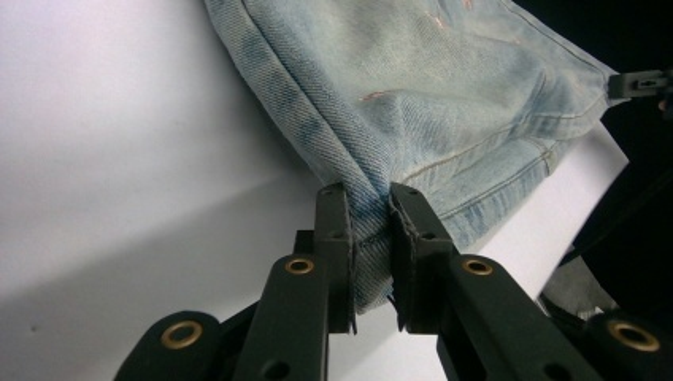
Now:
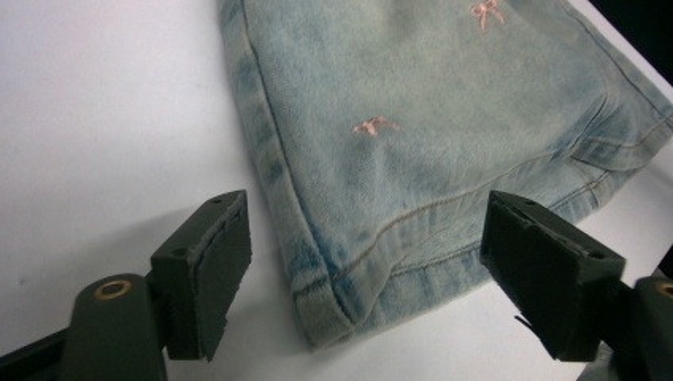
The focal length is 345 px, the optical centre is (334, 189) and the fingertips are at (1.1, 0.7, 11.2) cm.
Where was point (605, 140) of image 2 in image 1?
[548, 114]
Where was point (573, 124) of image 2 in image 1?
[526, 100]
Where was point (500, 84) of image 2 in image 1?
[461, 76]
